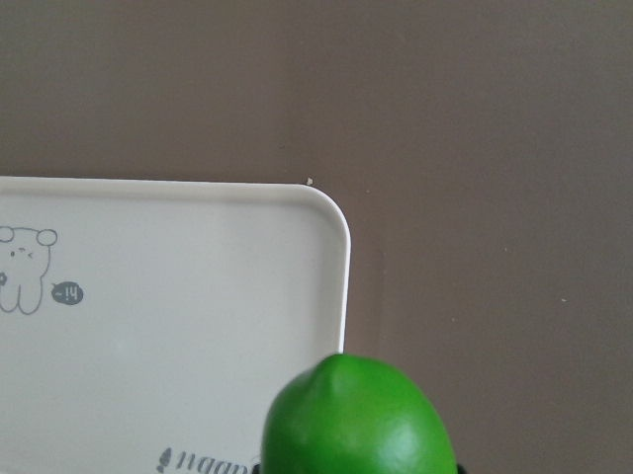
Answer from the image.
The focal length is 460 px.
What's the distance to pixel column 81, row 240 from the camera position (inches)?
12.6
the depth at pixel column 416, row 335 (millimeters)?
250
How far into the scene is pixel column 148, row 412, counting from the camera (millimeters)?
294
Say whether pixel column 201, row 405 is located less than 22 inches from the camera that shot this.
yep
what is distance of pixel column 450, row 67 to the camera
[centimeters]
25.5
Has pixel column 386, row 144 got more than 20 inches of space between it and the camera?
nope
